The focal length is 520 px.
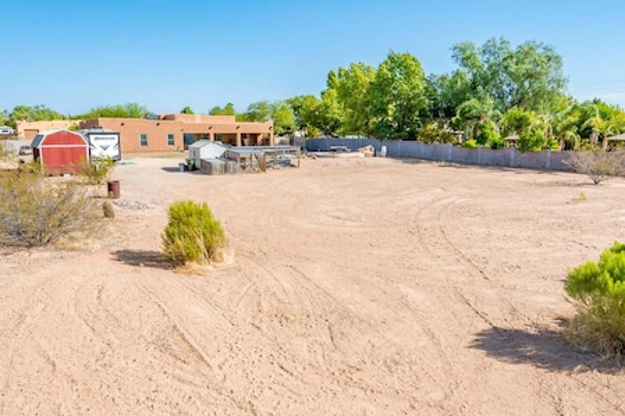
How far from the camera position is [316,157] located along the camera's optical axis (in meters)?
48.8

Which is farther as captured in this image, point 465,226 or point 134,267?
point 465,226

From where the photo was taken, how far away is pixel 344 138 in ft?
203

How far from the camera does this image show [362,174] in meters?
34.6

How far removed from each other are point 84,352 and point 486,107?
43.8 meters

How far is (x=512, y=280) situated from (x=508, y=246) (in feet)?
10.2

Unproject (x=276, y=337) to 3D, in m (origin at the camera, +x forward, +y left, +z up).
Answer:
(7.29, 0.50, -1.82)

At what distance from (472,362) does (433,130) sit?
1733 inches

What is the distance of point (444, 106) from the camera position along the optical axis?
49.9m

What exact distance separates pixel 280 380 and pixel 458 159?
40881 millimetres

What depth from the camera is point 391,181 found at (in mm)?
29854

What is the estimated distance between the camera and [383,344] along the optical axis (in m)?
7.12

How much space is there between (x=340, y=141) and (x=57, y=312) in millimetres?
54906

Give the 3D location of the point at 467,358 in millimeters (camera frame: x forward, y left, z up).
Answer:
(6648, -1993, -1936)

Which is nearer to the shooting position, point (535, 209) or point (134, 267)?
point (134, 267)

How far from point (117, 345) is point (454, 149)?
41105 millimetres

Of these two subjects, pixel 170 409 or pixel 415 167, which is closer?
pixel 170 409

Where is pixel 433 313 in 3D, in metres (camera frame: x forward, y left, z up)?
(8.29, -1.94, -1.69)

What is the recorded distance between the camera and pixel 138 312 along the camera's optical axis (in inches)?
317

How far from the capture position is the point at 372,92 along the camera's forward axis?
178ft

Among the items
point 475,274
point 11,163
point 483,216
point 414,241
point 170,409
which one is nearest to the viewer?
point 170,409

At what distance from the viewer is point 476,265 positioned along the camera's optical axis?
11358 mm

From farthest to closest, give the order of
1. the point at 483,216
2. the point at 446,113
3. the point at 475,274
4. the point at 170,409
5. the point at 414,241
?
the point at 446,113 → the point at 483,216 → the point at 414,241 → the point at 475,274 → the point at 170,409
